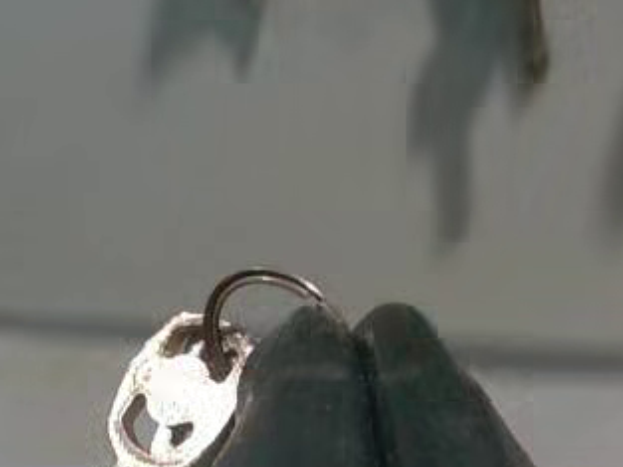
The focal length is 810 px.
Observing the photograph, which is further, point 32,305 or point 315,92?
point 32,305

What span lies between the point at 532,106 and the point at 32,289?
0.436ft

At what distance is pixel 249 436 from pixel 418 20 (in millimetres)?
122

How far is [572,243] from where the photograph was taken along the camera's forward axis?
0.595 feet

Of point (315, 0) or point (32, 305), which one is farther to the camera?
point (32, 305)

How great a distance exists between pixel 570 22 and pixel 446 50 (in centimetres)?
2.4

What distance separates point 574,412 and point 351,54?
0.100 metres

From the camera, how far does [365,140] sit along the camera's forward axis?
0.596 feet

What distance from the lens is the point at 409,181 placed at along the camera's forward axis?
183 millimetres

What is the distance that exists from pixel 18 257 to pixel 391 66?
108 mm

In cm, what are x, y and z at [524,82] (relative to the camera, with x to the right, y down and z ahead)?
(4.4, -3.1, 17.2)

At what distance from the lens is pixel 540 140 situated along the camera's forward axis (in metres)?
0.175

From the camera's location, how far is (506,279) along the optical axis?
0.187 metres

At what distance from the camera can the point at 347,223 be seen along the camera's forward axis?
18.8cm

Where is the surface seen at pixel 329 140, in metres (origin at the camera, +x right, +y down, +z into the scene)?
(0.004, -0.021, 0.183)

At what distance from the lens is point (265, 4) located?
17.7 centimetres

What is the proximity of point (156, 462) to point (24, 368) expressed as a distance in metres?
0.143

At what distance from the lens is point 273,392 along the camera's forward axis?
7.5 cm

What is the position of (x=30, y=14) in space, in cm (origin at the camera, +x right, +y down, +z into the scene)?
(-6.5, -5.0, 18.7)

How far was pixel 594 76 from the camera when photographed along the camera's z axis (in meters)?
0.169
